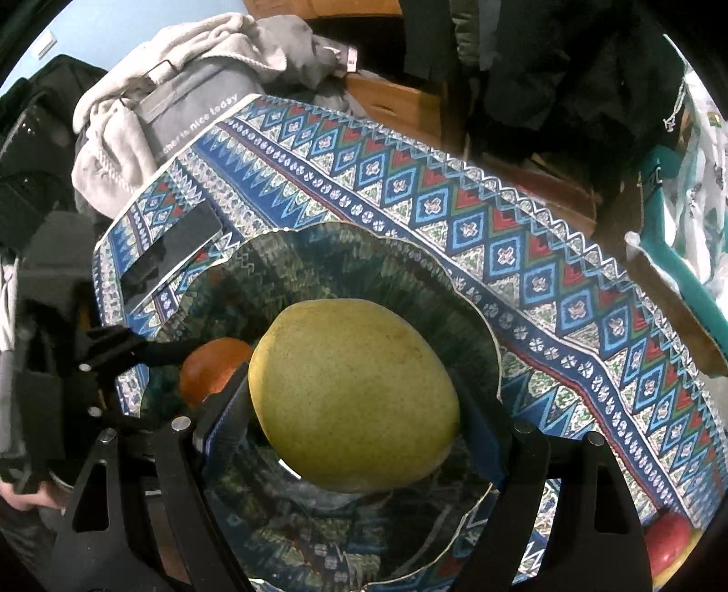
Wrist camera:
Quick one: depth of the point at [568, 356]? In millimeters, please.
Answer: 138 mm
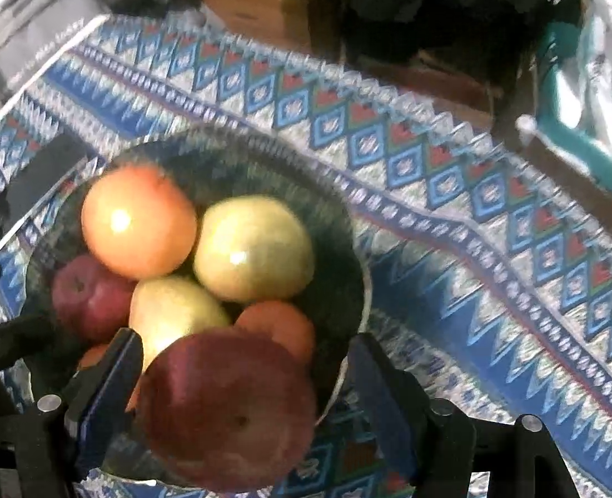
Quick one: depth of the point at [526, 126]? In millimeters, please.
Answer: 335 mm
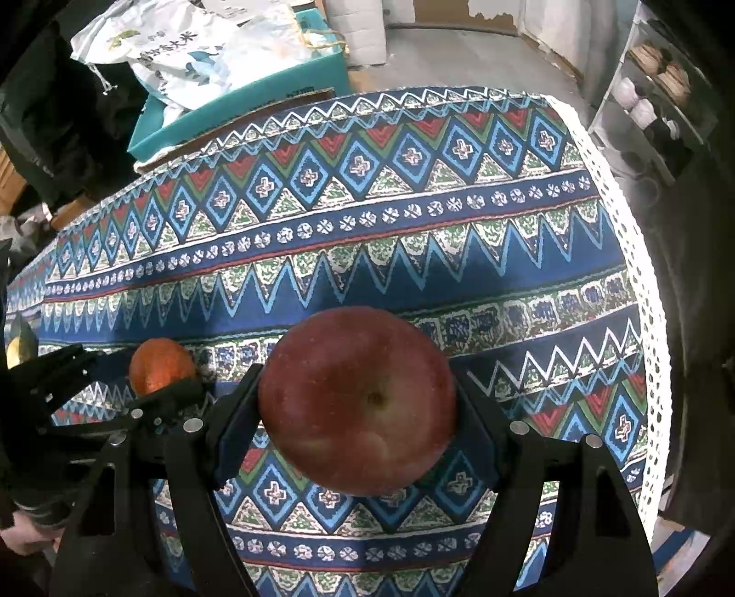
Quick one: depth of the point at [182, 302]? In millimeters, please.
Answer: 183 mm
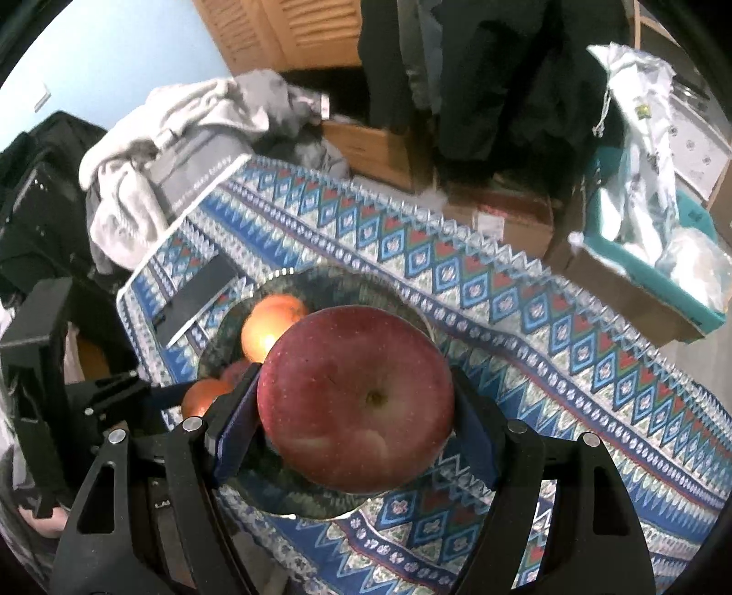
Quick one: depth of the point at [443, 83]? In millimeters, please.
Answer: 339 mm
